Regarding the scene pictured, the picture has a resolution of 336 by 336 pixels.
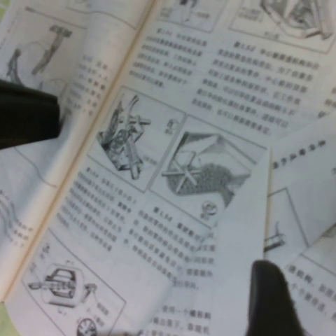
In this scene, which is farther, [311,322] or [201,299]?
[201,299]

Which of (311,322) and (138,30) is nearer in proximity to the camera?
(311,322)

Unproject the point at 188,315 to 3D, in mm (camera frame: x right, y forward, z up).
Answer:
(9, 174, -61)

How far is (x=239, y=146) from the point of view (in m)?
0.182

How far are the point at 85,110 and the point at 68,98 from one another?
1.8 centimetres

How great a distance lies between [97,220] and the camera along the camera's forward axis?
21.8cm

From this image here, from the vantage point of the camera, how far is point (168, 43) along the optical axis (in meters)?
0.222

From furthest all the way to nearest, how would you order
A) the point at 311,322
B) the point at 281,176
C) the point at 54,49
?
the point at 54,49 → the point at 281,176 → the point at 311,322

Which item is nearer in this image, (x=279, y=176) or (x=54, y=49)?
(x=279, y=176)

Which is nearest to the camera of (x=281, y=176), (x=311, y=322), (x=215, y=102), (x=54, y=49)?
(x=311, y=322)

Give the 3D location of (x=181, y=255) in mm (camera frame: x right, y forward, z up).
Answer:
(6, 185, -39)

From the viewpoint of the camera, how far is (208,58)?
0.205 metres

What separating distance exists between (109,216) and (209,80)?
0.083m

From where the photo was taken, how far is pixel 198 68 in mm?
207

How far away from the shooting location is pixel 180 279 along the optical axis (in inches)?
7.15

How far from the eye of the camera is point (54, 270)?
0.227 metres

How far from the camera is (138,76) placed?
9.02 inches

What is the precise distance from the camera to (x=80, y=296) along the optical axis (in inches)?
8.34

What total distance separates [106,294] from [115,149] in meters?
0.073

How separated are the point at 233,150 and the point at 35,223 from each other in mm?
126

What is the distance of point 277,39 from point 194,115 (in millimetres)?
49

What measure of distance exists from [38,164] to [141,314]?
0.376 ft

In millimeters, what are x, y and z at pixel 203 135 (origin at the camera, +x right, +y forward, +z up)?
(17, 195, 15)
